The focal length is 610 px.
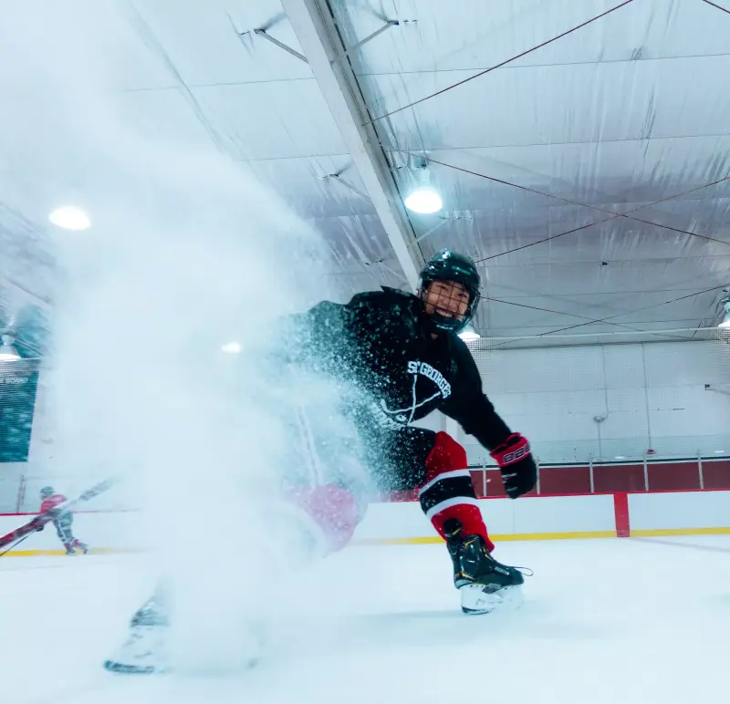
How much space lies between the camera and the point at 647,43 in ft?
12.7

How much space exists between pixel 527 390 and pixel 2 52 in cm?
974

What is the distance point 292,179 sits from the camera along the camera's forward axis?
5.49 metres

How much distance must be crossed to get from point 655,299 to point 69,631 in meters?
8.70

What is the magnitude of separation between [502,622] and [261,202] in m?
4.91

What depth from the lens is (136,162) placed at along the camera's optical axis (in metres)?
3.35

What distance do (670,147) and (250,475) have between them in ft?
16.5

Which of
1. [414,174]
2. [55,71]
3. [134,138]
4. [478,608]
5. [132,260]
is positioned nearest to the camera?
[478,608]

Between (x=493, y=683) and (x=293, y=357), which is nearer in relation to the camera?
(x=493, y=683)

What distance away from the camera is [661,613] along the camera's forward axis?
5.01ft

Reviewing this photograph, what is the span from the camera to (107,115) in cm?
334

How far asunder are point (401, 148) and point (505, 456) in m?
3.71

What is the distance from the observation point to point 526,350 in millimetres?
11180

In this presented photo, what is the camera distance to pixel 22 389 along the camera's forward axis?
27.3 ft

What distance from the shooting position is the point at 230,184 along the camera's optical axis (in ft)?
17.0

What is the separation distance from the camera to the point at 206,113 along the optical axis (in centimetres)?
453

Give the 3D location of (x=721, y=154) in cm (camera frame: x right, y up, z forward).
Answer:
(304, 168, 516)

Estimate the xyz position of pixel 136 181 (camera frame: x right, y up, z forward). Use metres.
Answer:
(-1.20, 0.90, 3.19)

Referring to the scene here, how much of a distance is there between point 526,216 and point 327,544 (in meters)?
5.37

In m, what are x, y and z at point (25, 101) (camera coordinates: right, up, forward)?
(-1.68, 1.24, 3.00)

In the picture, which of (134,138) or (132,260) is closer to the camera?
(132,260)

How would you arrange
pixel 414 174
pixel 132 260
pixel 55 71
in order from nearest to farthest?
1. pixel 132 260
2. pixel 55 71
3. pixel 414 174

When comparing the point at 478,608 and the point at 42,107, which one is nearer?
the point at 478,608
